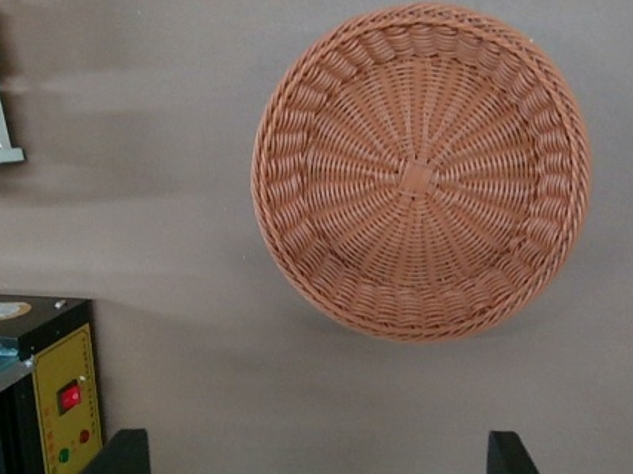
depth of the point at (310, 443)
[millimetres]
626 mm from the camera.

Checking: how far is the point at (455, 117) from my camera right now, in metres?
About 0.518 m from the camera.

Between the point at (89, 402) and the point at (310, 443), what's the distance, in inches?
About 9.5 in apart.

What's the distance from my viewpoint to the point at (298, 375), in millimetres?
613 mm from the camera.

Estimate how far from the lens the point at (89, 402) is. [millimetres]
Maybe 630 mm.

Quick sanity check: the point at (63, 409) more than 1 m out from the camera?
no

